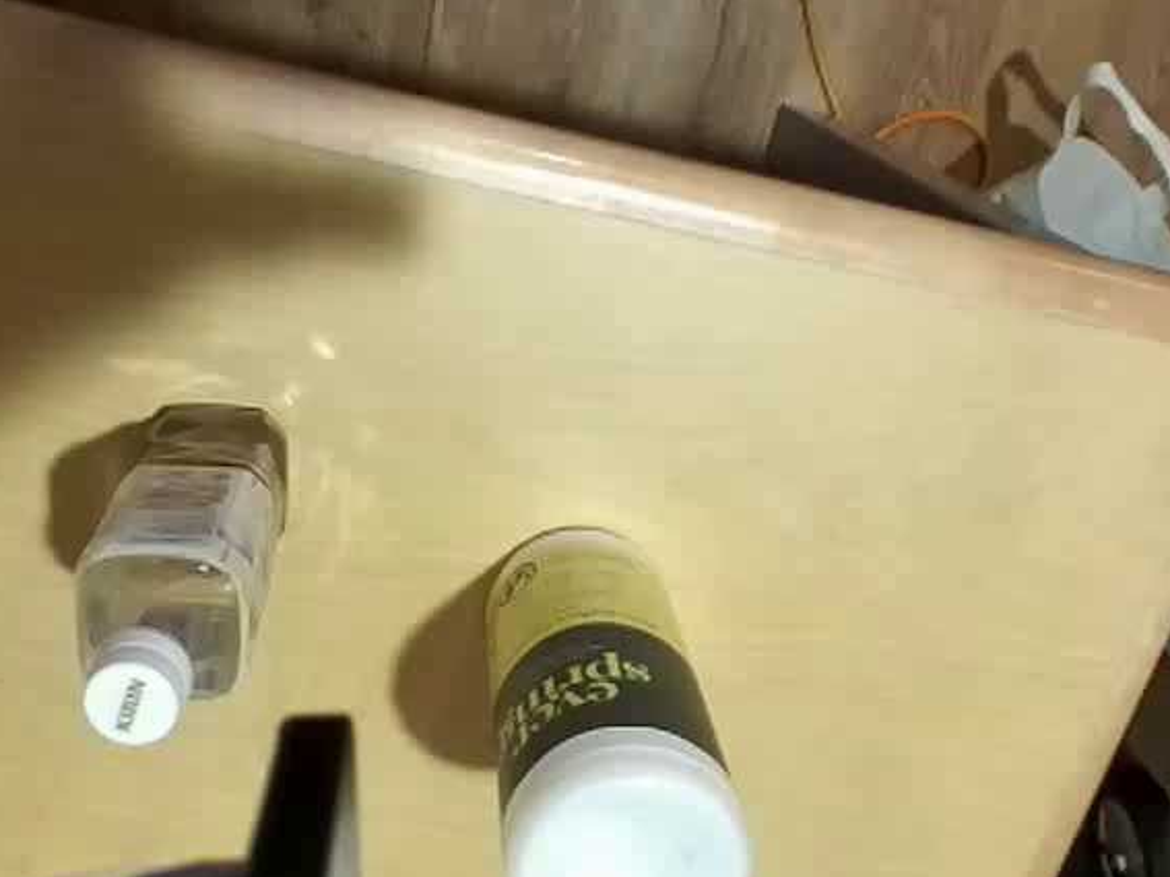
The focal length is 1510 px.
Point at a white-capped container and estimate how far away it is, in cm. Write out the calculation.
Location: (624, 836)
Opposite edges: (500, 769), (711, 726)
Size in the image = √((711 − 500)² + (769 − 726)²) = 215 px
Real size ≈ 7.9 cm
Distance = focal length × real size ÷ size in the image = 1510 × 7.9 ÷ 215 = 55.5 cm
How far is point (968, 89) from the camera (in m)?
1.36
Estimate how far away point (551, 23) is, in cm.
132.8
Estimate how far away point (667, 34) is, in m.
1.33
